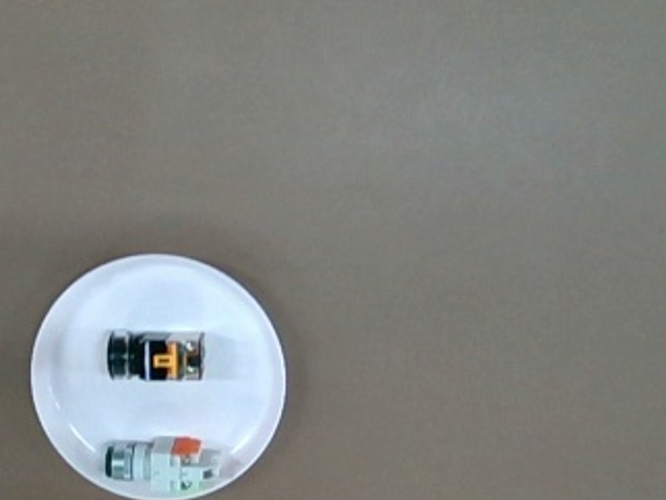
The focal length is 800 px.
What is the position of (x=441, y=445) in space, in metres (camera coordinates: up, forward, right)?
(-0.147, 0.598, 0.081)

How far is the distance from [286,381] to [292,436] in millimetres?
44

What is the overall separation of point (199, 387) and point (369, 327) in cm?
13.1

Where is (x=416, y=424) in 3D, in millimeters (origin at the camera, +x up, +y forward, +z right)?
(-131, 596, 62)

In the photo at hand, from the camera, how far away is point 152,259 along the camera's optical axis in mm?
555

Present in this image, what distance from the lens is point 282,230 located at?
575mm

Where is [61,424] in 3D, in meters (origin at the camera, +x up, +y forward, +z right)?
(-0.128, 0.563, -0.199)

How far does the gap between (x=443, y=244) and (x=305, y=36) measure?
0.572 ft

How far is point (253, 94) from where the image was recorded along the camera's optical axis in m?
0.565

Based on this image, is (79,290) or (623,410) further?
(623,410)

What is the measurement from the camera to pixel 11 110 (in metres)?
0.554

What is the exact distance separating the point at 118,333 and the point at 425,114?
0.870 feet

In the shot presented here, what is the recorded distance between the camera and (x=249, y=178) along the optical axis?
1.870ft

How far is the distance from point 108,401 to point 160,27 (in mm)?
268

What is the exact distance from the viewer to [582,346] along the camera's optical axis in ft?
1.961

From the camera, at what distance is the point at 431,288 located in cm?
58.6

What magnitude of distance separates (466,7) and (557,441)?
31.9 centimetres

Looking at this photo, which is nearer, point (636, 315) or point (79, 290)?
point (79, 290)

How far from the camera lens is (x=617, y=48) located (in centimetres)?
57.8

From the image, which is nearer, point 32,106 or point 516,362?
point 32,106

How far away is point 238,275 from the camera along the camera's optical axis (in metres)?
0.577
